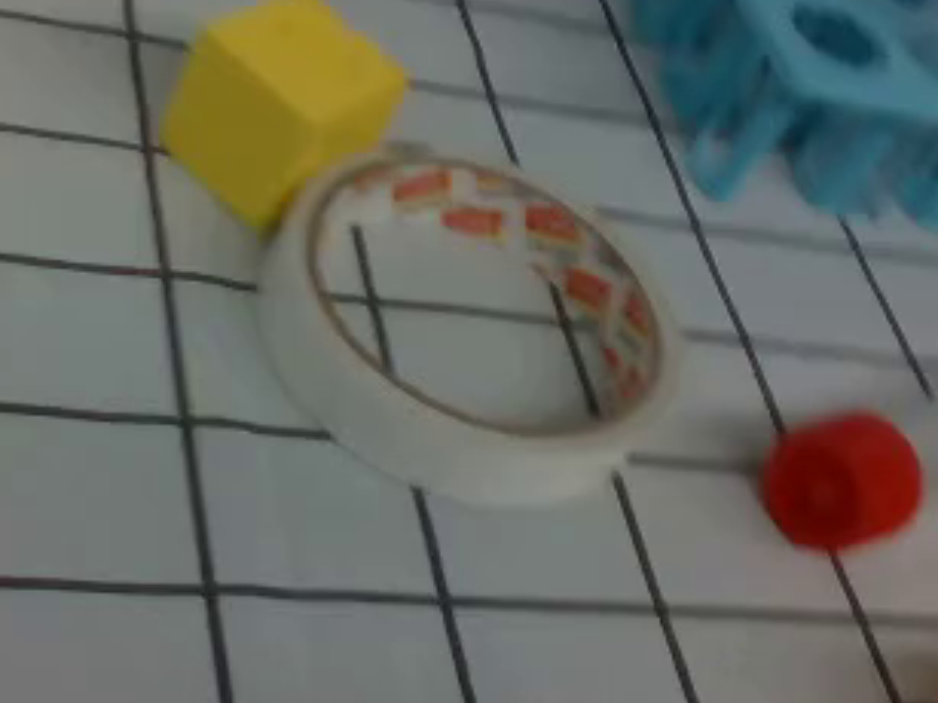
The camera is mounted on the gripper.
**Suppose the cube at [288, 90] and the red cap at [844, 478] switched positions. On which side of the red cap at [844, 478] would the cube at [288, 90] then be, right or left?
(1) right
(2) left**
1

**Suppose the tape roll gets the label 'larger item' and the red cap at [844, 478] gets 'smaller item'. Is that labeling mistaken?
(1) yes
(2) no**
2

**The gripper is over the red cap at [844, 478] and must go to the tape roll. Which way across the image should it move, left or right?
(1) left
(2) right**
1

**In a left-right mirrored copy of the photo, which side of the tape roll is the cube at [288, 90] on, right or left?
(1) right
(2) left**
1

**If fog creeps into the image from the bottom edge, which of the tape roll or the cube at [288, 90] is swallowed first?
(1) the tape roll
(2) the cube**
1

**If a gripper can open just wide enough to grasp the tape roll, can it open wide enough to grasp the red cap at [844, 478]?
(1) yes
(2) no**
1

